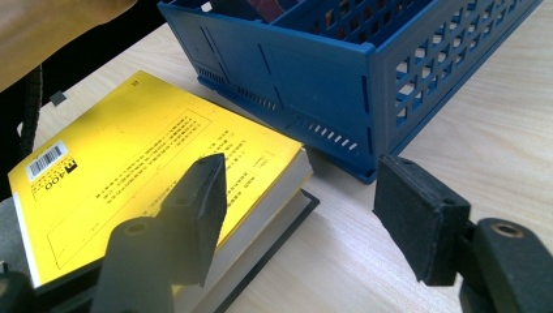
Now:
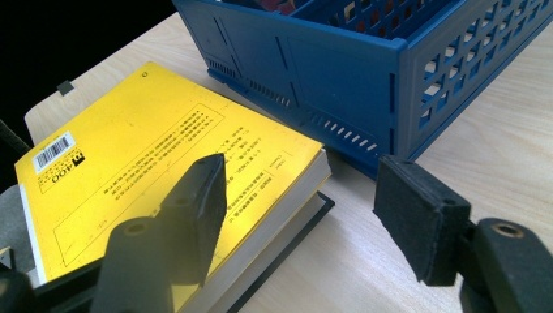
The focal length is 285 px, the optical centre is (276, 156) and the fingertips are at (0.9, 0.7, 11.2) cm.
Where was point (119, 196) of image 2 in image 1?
[110, 200]
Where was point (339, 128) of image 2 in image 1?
[322, 129]
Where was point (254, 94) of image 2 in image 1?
[243, 99]
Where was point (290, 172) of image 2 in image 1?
[272, 171]
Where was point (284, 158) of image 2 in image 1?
[267, 158]
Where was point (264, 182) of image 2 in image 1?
[247, 181]
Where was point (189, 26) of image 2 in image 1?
[178, 36]
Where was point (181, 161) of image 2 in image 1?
[171, 164]
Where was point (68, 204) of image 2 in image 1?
[61, 209]
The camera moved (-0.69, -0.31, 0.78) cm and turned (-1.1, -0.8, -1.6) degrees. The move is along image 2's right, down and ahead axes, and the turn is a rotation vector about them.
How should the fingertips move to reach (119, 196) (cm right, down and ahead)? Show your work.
Match in image 1: (110, 200)
Lens distortion: small
Corrected for the turn = (110, 200) rotated by (1.1, 0.8, 1.6) degrees = (115, 190)
Parallax in y = 190 − 196 = -6 px, too small to triangulate
Depth ≈ 17.0 cm
Right of the camera = (x − centre x) × depth / focal length = (119 − 276) × 17.0 / 285 = -9.4 cm
Down from the camera = (y − centre y) × depth / focal length = (196 − 156) × 17.0 / 285 = 2.4 cm
Offset = (right, down, depth) − fingertips = (-9.4, 2.4, 17.0) − (0.9, 0.7, 11.2) = (-10.3, 1.7, 5.8) cm
If I closed now, would that point be between the fingertips? no
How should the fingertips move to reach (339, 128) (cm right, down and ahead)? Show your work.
Match in image 1: (322, 129)
Lens distortion: small
Corrected for the turn = (322, 129) rotated by (1.1, 0.8, 1.6) degrees = (327, 125)
Parallax in x = 327 − 339 = -12 px
Pixels from centre = 327 − 276 = 51 px
Depth = (focal length × move right − pixels from centre × move ahead) / parallax = (285 × (-0.69) − 51 × 0.78) / (-12) = (-196.65 − 39.78) / (-12) = -236.43 / (-12) = 19.7 cm
Right of the camera = (x − centre x) × depth / focal length = (339 − 276) × 19.7 / 285 = 4.4 cm
Down from the camera = (y − centre y) × depth / focal length = (128 − 156) × 19.7 / 285 = -1.9 cm
Offset = (right, down, depth) − fingertips = (4.4, -1.9, 19.7) − (0.9, 0.7, 11.2) = (3.5, -2.6, 8.5) cm
If I closed now, would that point be between the fingertips? no
